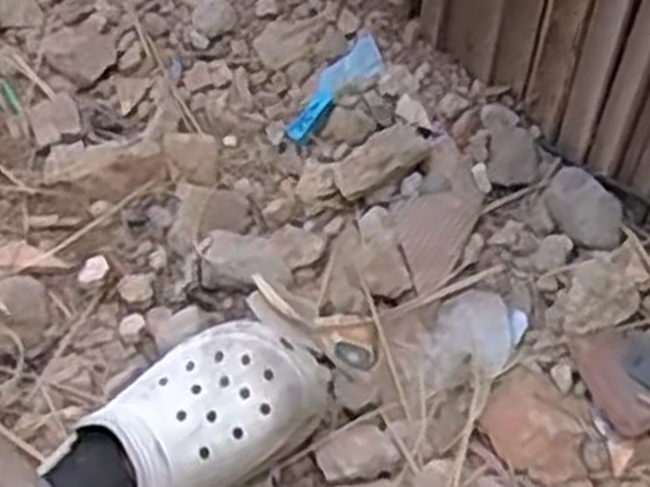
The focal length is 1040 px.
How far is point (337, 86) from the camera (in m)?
0.951
